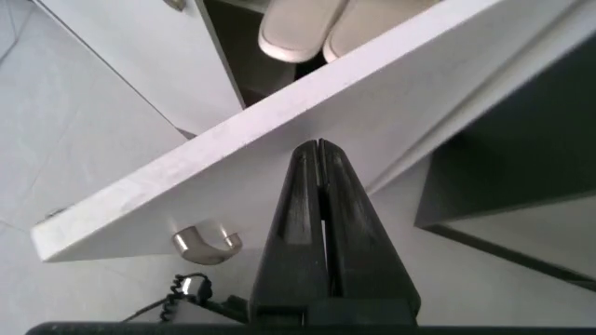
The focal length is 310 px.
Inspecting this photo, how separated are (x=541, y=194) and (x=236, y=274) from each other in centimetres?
78.5

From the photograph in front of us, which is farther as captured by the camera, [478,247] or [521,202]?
[478,247]

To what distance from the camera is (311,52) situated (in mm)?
337

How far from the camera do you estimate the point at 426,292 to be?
36.41 inches

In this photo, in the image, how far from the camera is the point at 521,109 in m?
0.547

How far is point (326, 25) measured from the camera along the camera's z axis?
1.118 ft

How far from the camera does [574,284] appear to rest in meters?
0.901

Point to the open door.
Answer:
[278,159]

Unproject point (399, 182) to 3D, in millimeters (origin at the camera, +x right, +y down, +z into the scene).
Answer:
(338, 53, 990)

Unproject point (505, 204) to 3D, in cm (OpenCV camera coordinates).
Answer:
(35.6, 6.4, 51.3)

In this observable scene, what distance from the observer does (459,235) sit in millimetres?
914

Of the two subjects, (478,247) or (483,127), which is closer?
(483,127)

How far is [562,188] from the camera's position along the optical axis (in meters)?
0.397

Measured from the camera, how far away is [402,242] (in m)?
0.964

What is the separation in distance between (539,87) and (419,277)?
641 millimetres

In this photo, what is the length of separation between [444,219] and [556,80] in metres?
0.386

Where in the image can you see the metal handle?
(204, 246)

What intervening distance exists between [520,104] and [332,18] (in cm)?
43.1
